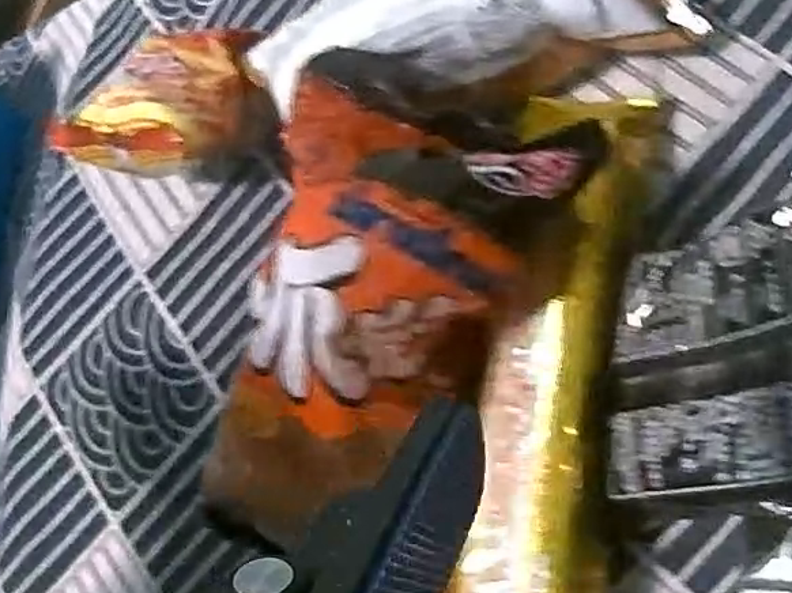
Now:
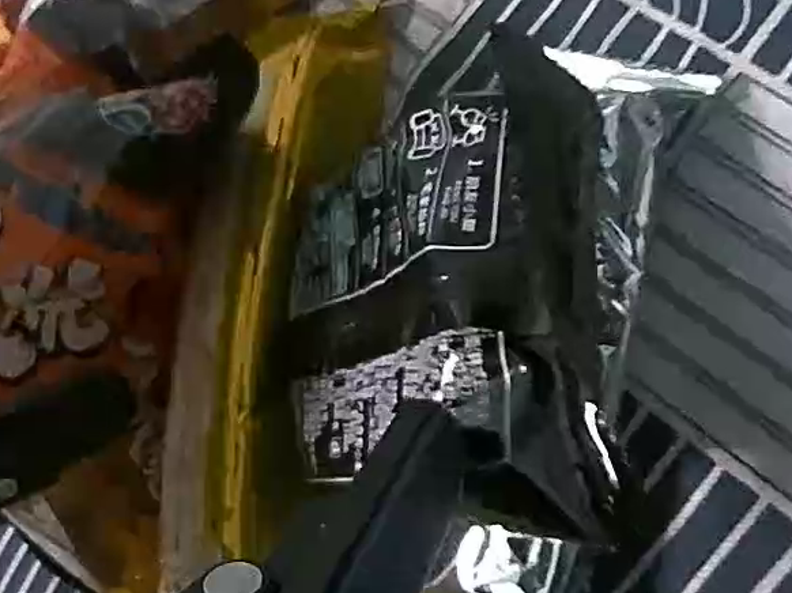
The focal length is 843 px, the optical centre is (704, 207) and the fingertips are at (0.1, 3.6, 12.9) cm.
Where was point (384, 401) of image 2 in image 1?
[759, 424]
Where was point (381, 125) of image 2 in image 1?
[651, 203]
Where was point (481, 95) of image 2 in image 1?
out of view
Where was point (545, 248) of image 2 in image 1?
out of view
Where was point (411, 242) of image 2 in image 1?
out of view
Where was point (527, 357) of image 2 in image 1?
out of view
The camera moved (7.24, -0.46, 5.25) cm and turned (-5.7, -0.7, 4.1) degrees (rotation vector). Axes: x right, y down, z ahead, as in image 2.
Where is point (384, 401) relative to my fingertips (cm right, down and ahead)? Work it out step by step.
In image 1: (759, 424)
Lens distortion: large, but it has little effect on this depth
With the camera's turn undone = (759, 424) rotated by (5.7, 0.7, -4.1) degrees = (780, 332)
Disparity in x = 780 - 384 = 396 px
Pixels from centre = 780 - 704 = 76 px
Depth = (focal length × move right - pixels from centre × move ahead) / disparity = (843 × 7.24 - 76 × 5.25) / 396 = (6103.32 - 399) / 396 = 5704.32 / 396 = 14.4 cm
Right of the camera ≈ -5.9 cm
Down from the camera ≈ 3.6 cm
From the fingertips = (right, down, depth) - fingertips = (-5.9, 3.6, 14.4) - (0.1, 3.6, 12.9) = (-6.0, 0.0, 1.5) cm
Between the fingers? no
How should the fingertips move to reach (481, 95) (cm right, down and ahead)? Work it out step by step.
In image 1: out of view, so can't triangulate
Depth ≈ 13.9 cm
Right of the camera = (x - centre x) × depth / focal length = (481 - 704) × 13.9 / 843 = -3.7 cm
Down from the camera = (y - centre y) × depth / focal length = (95 - 207) × 13.9 / 843 = -1.8 cm
From the fingertips = (right, down, depth) - fingertips = (-3.7, -1.8, 13.9) - (0.1, 3.6, 12.9) = (-3.8, -5.4, 1.0) cm
Between the fingers? no
